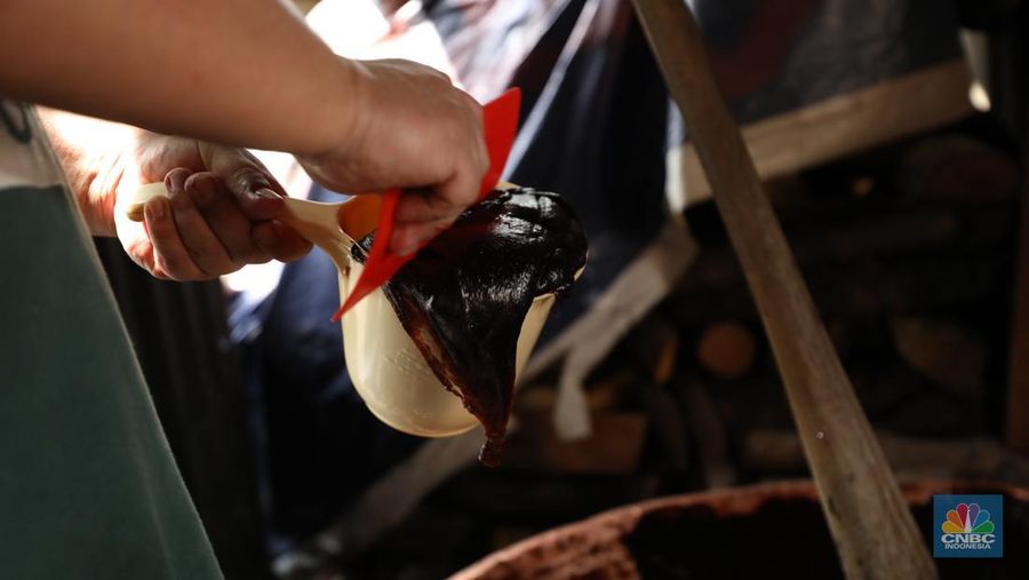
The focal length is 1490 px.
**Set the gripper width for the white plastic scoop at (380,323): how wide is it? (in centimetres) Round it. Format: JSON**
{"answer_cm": 15}

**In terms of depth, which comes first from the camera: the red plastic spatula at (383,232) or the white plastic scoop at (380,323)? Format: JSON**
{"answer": "red plastic spatula"}

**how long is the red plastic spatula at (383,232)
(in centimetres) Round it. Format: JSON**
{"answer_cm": 16}

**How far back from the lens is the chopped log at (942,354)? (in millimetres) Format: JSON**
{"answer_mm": 1953}

